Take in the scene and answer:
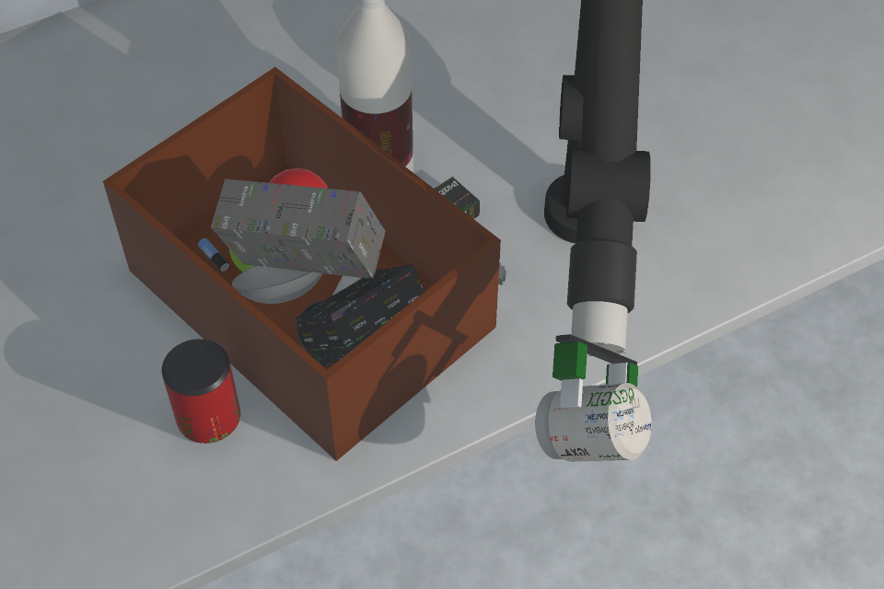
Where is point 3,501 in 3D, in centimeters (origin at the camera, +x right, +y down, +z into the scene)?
(-48.5, 22.9, 155.0)

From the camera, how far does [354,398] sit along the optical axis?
151.7 cm

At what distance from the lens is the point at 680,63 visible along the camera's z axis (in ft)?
6.400

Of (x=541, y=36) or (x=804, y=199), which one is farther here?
(x=541, y=36)

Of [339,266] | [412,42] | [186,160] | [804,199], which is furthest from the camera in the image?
[412,42]

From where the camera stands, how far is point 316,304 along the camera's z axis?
5.348 feet

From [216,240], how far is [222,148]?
122 mm

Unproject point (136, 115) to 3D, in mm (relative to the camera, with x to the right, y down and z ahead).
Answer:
(-412, -242, 1893)

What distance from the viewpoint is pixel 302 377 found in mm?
1494

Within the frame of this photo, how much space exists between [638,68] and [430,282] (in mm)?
412

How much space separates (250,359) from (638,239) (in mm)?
518

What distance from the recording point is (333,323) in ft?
4.994

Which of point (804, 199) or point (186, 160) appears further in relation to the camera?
point (804, 199)

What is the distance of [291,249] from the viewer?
154.2cm

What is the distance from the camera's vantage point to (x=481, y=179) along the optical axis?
5.989 feet

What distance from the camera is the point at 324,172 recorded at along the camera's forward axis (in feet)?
5.788

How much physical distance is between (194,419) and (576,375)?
0.446 metres

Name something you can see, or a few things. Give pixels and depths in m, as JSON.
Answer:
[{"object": "box", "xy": [357, 312], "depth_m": 1.541}, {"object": "jar", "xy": [595, 424], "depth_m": 1.360}]
